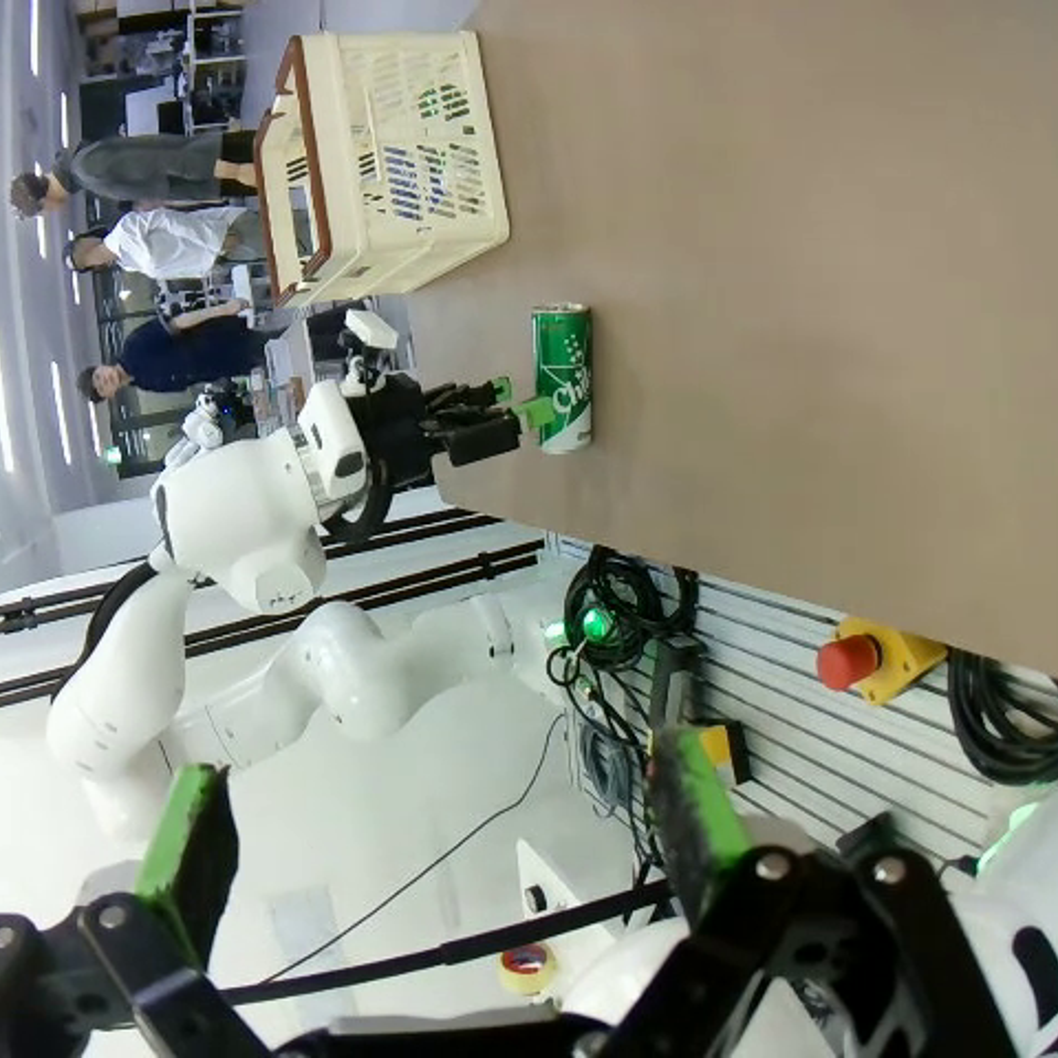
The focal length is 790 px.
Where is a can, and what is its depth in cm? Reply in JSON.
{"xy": [563, 380], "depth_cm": 70.9}
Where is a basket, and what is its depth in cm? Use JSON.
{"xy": [386, 155], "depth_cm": 74.0}
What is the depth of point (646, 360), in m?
0.631
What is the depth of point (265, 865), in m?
1.892
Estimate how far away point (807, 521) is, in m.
0.494
